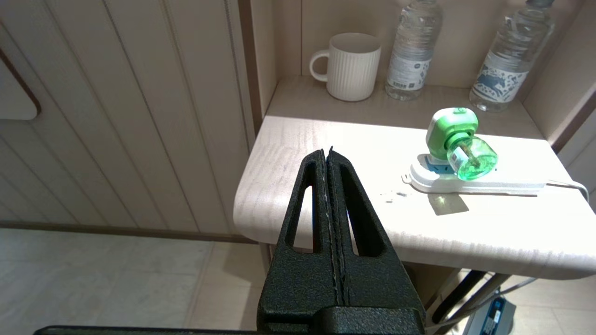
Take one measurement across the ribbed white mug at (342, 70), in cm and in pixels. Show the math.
True span ≈ 12.3 cm
Opposite edges: (337, 98), (350, 32)
Apparent span = √((350 - 337)² + (98 - 32)²) = 67 px
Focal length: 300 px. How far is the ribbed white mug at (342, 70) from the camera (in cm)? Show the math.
Distance = focal length × true span / apparent span = 300 × 12.3 / 67 = 55.1 cm
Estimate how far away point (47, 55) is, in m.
0.744
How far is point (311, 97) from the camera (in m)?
0.613
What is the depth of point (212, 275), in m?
1.348
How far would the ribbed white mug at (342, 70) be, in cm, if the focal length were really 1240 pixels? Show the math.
Distance = focal length × true span / apparent span = 1240 × 12.3 / 67 = 227.6 cm
